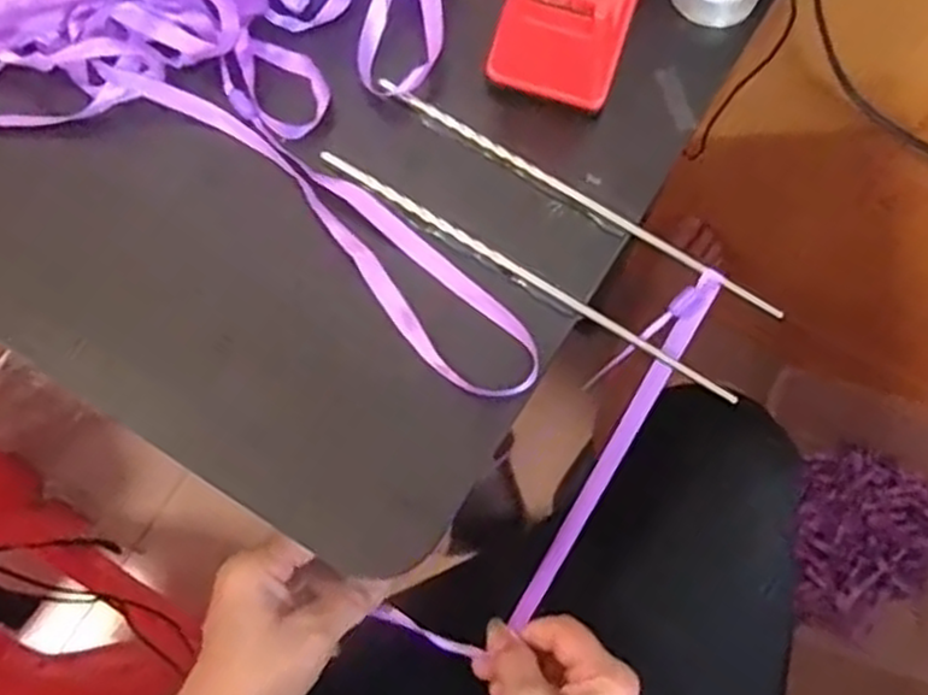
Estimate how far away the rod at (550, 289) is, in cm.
39.7
